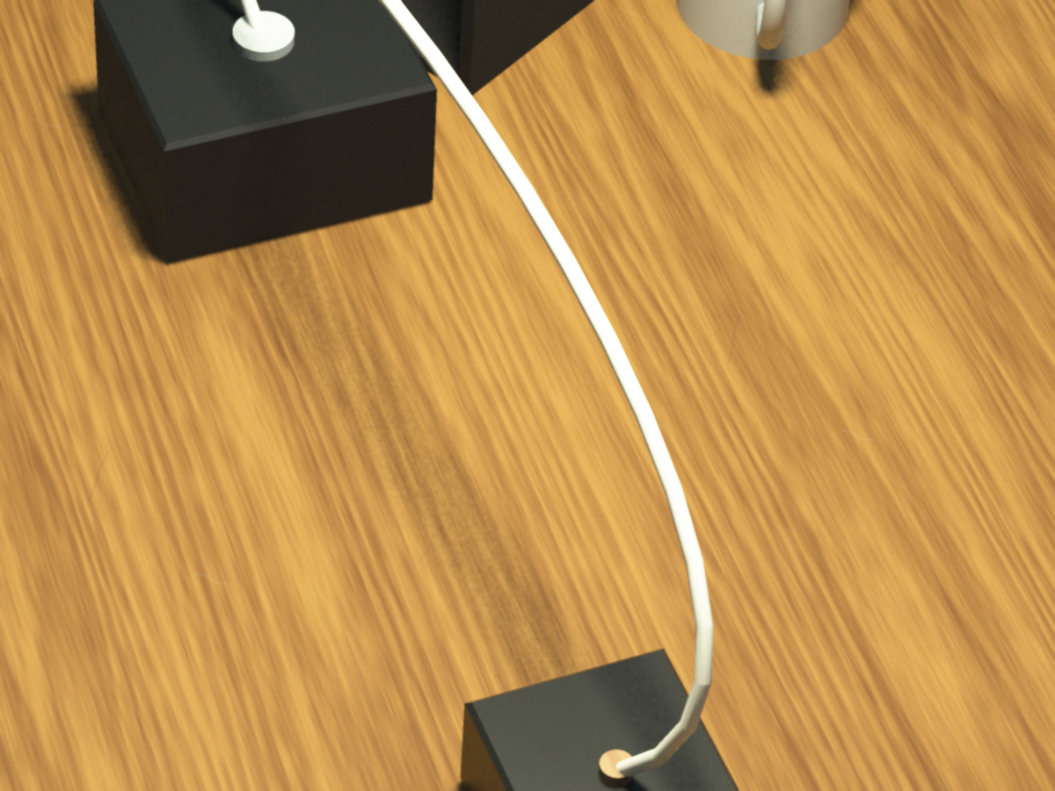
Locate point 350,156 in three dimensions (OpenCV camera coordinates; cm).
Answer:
(-7.1, -9.6, 147.9)

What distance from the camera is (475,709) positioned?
127.7cm

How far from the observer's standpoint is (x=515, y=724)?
1.273 metres

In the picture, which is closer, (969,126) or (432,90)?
(432,90)

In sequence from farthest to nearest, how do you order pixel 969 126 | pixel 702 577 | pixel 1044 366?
1. pixel 969 126
2. pixel 1044 366
3. pixel 702 577

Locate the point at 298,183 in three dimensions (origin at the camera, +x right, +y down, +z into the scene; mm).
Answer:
(-92, -86, 1479)

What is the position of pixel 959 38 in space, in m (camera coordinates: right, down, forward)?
(0.189, -0.156, 1.605)

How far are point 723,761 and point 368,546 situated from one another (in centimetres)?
18.8

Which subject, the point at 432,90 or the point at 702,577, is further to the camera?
the point at 432,90

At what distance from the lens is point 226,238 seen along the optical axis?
1486 mm

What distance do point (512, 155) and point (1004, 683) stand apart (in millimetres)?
331

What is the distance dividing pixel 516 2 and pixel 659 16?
8.1 cm

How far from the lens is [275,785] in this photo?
130.8 cm

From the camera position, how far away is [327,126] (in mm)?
1462

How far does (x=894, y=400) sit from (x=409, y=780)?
0.270 meters

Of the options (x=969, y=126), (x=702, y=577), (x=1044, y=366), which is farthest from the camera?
(x=969, y=126)

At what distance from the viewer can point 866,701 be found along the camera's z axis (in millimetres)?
1347

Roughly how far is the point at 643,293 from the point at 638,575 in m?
0.150

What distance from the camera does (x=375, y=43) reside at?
4.873 feet

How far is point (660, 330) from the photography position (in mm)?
1473

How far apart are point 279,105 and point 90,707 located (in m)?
0.269

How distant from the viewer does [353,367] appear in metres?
1.451
